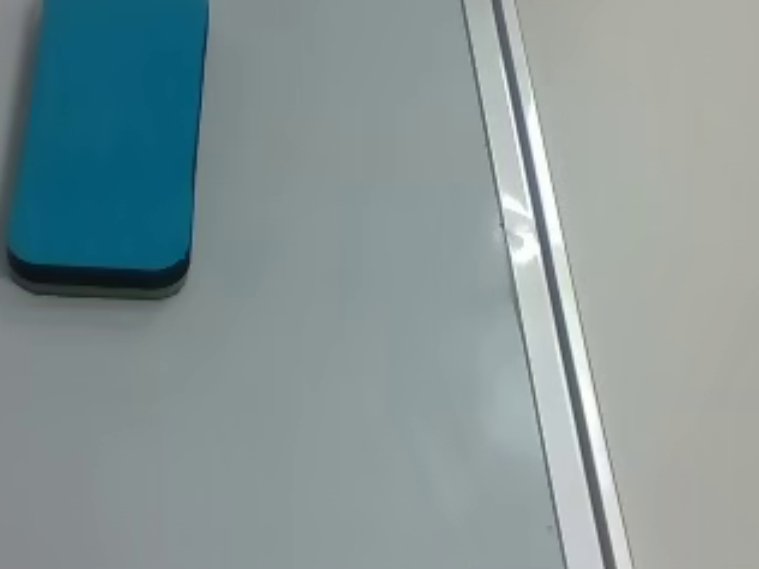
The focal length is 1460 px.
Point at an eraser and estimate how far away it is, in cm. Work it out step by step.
Position in the image: (109, 133)
Endpoints: (19, 126), (198, 140)
Apparent size = sqrt((198 - 19)**2 + (140 - 126)**2) = 180 px
True size ~ 5.4 cm
Distance from the camera = focal length * true size / apparent size = 1460 * 5.4 / 180 = 43.8 cm
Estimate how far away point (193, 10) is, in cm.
47.4
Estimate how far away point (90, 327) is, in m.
0.423
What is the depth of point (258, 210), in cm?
45.7
